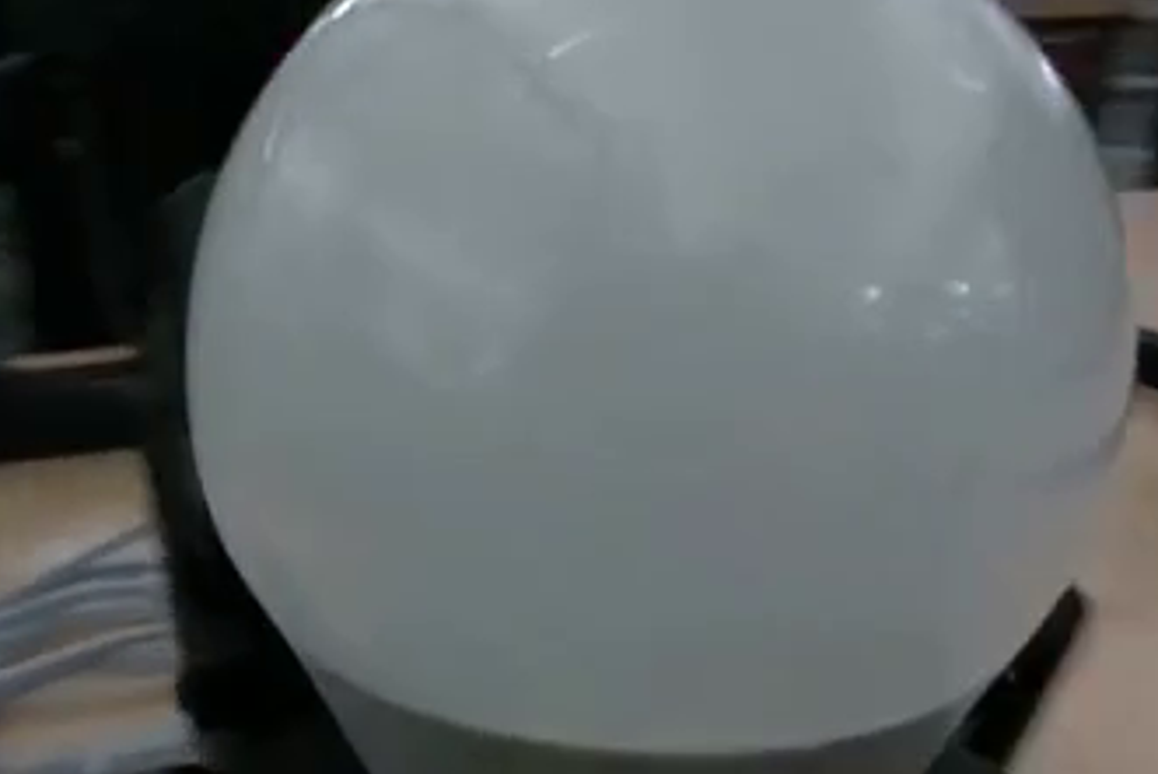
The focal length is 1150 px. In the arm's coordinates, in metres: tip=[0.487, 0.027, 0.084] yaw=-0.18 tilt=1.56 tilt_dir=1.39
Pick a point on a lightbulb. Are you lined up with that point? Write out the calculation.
Lightbulb: at (666, 337)
Where the gripper would land, going straight down: below the picture
Offset right in the picture ≈ 0.000 m
Offset up in the picture ≈ -0.042 m (measured in the arm's xy plane; from this camera angle, the point appears above the landing spot)
Picture right, in the arm's axes = (cos(yaw), sin(yaw)) = (cos(-0.18), sin(-0.18)) = (0.984, -0.179)
Picture up, in the arm's axes = (-sin(yaw), cos(yaw)) = (0.179, 0.984)
Move = offset right × picture right + offset up × picture up = 0.000 × (0.984, -0.179) + (-0.042) × (0.179, 0.984) = (-0.008, -0.041) m
Goal = tip + move = (0.487, 0.027) + (-0.008, -0.041) = (0.479, -0.014) m
Length of the move = √((-0.008)² + (-0.041)²) = 0.042 m
Lined up (within 0.02 m)? 0.042 ≥ 0.02, so no
